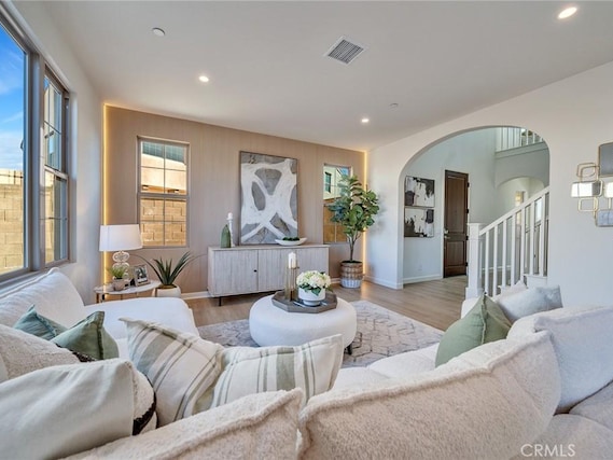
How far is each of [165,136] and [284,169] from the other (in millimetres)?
1860

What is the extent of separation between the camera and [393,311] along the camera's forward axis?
11.0 feet

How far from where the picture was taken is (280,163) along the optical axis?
14.3 feet

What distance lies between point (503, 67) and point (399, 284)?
333 cm

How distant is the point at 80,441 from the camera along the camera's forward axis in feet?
1.25

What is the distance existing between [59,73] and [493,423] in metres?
3.23

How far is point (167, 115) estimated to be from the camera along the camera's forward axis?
3.53 metres

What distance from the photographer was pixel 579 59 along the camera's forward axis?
233 centimetres

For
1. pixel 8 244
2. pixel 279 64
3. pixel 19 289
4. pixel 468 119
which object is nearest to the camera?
pixel 19 289

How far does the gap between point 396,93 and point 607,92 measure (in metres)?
1.85

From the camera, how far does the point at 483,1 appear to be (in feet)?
5.62

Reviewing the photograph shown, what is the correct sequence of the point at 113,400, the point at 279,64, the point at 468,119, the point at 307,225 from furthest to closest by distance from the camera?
the point at 307,225 → the point at 468,119 → the point at 279,64 → the point at 113,400

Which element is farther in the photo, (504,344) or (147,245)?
(147,245)

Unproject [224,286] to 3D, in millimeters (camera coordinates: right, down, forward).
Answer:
(-1156, 788, 3523)

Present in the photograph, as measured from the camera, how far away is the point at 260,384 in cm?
59

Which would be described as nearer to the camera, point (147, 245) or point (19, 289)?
point (19, 289)

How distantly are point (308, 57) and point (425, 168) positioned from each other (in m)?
3.89

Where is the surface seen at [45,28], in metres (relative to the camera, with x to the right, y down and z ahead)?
(-1.84, -1.42, 1.74)

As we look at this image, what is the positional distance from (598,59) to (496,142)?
4.40m

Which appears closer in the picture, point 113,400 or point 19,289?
point 113,400

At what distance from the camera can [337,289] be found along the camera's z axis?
4520 millimetres

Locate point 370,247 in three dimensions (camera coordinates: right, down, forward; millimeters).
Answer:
(1302, 352, 5203)

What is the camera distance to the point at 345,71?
2506 millimetres
